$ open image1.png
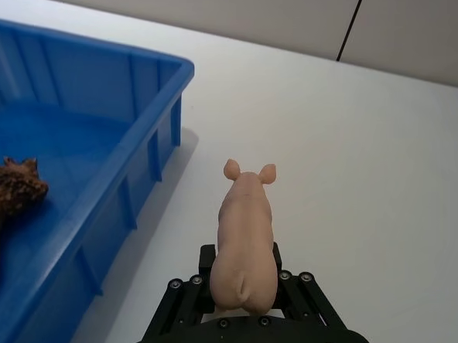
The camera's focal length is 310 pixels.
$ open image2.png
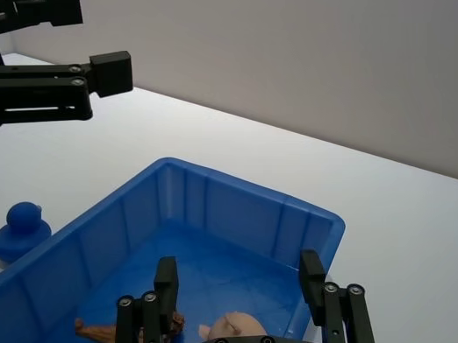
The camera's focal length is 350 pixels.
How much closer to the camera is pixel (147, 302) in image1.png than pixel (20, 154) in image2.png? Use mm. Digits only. 282
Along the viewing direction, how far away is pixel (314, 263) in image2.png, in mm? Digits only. 164
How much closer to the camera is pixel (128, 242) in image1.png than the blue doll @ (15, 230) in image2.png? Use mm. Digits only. 107
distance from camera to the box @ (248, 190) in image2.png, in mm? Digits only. 304
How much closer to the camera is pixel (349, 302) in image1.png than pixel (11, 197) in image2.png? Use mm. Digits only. 196
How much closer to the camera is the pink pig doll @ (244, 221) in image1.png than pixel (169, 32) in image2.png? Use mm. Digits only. 446
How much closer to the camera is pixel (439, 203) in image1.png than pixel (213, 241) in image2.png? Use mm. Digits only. 76
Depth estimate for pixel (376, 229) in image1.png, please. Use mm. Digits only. 239
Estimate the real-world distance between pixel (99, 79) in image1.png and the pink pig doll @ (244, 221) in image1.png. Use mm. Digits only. 196
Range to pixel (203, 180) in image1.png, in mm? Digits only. 251
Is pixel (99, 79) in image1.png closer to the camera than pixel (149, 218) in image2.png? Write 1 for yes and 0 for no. 1
